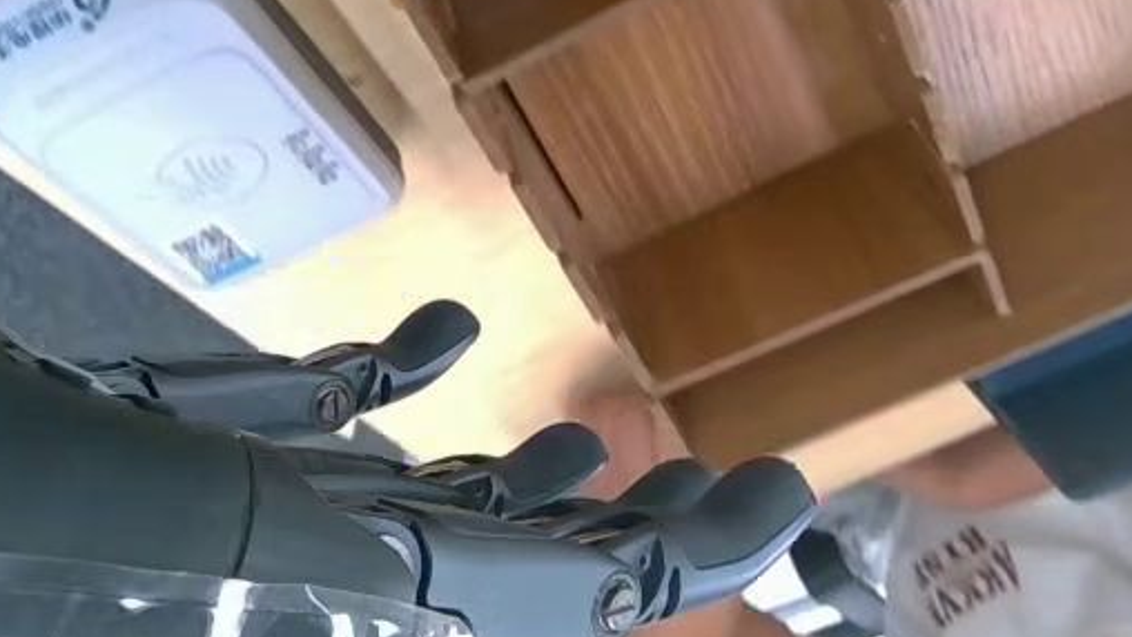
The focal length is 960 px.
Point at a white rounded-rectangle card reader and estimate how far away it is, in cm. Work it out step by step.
Location: (163, 121)
Opposite edges: (65, 194), (283, 11)
Span in the image = sqrt((283 - 65)**2 + (194 - 11)**2) = 285 px
True span ~ 9.1 cm
Distance = focal length * true span / span in the image = 960 * 9.1 / 285 = 30.7 cm
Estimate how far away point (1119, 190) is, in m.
0.283
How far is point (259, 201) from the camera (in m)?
0.320
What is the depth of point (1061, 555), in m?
0.797
